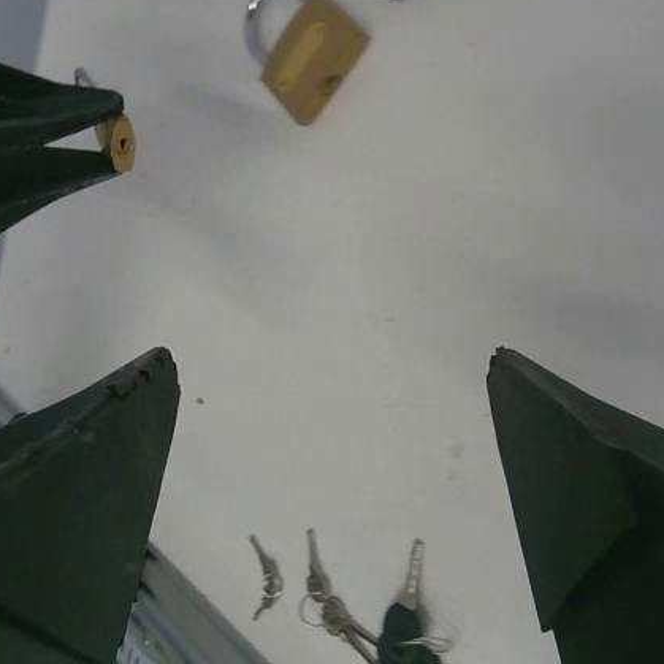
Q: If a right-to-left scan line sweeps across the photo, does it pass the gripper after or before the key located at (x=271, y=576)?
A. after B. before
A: B. before
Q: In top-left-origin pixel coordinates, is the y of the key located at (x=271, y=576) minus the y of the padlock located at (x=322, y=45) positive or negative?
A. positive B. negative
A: A. positive
